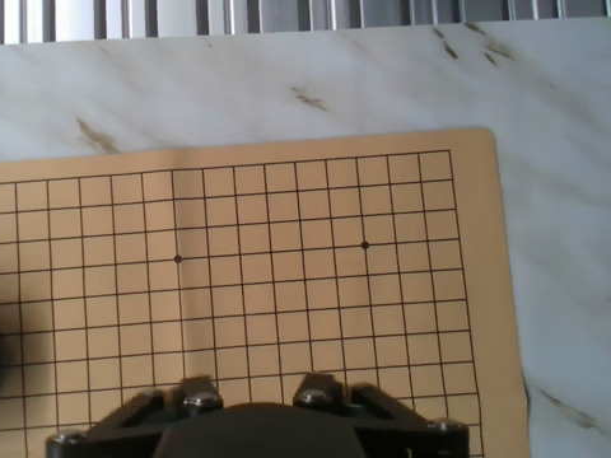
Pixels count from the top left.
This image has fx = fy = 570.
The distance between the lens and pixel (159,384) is 41.8 centimetres.
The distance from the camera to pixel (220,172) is 43.7 centimetres.
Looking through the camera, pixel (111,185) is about 43.0 centimetres away.
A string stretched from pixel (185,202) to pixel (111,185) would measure 5.8 centimetres.
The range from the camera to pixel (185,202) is 43.2 centimetres.
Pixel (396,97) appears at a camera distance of 45.2 centimetres.
